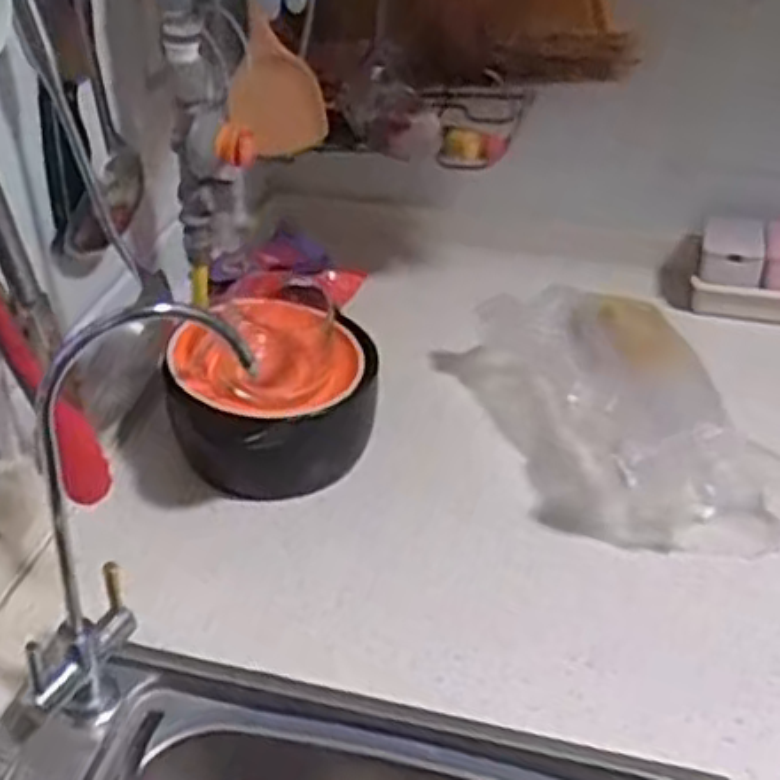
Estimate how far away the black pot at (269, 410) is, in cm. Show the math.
Edges: (163, 393), (379, 393)
Real size ≈ 18.1 cm
Size in the image = 379 − 163 = 216 px
Focal length ≈ 1030 px
Depth = focal length × real size / size in the image = 1030 × 18.1 / 216 = 86.3 cm
